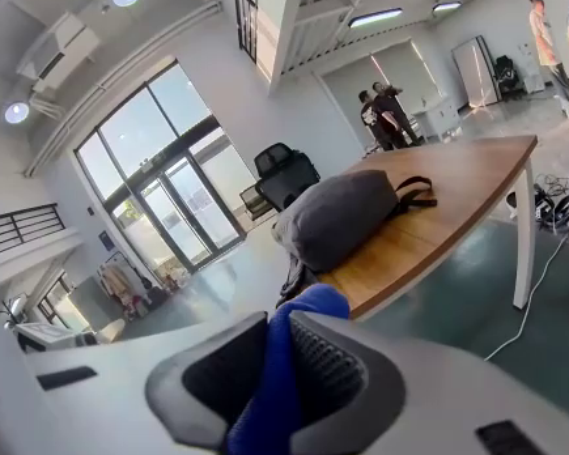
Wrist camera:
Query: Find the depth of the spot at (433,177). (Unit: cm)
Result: About 52.3 centimeters from the camera.
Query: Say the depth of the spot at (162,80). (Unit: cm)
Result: Maybe 341.2 centimeters.
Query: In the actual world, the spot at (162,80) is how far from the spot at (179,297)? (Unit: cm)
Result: They're about 492.7 centimeters apart.
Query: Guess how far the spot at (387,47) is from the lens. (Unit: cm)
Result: The spot at (387,47) sits about 341.7 centimeters away.
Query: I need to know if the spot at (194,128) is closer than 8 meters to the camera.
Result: Yes
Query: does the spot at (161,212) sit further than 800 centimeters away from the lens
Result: No
